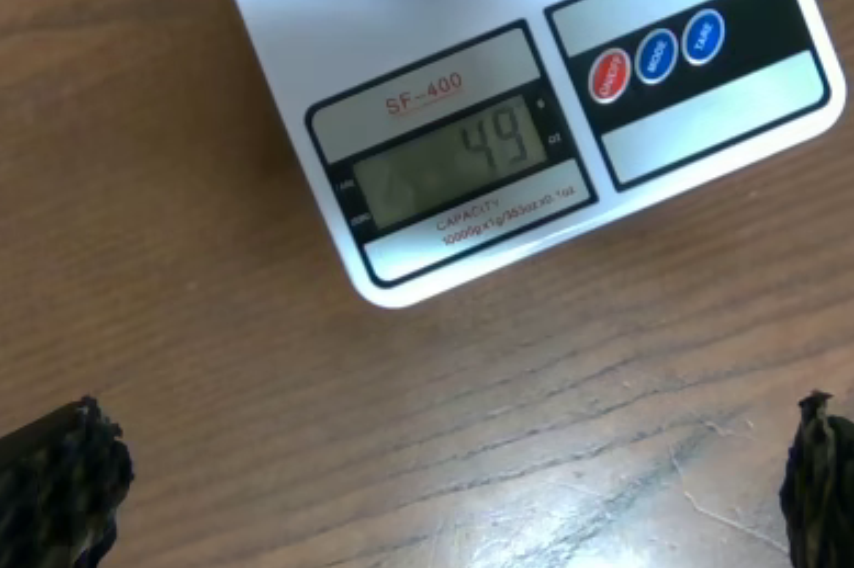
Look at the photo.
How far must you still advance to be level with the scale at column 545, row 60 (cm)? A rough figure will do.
13 centimeters

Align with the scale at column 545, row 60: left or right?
right

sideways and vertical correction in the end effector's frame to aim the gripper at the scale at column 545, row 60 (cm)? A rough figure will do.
2 centimeters right; 2 centimeters up

